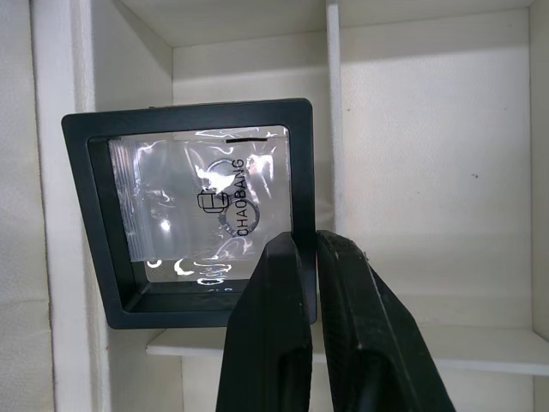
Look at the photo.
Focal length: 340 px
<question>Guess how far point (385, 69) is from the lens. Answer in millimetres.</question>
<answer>148</answer>
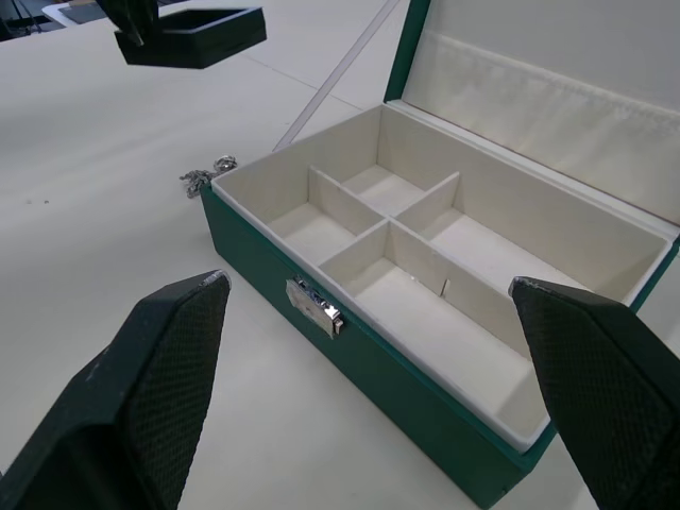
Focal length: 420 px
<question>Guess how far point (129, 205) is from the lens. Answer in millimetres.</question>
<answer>331</answer>
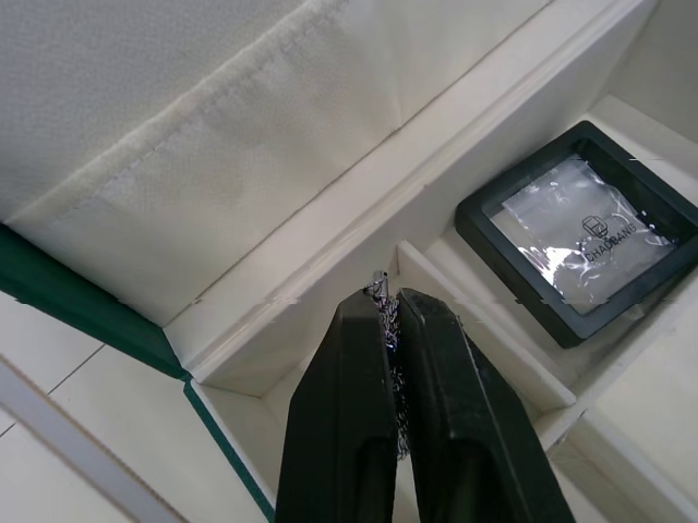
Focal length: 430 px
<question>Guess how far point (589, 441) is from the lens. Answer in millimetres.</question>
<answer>136</answer>
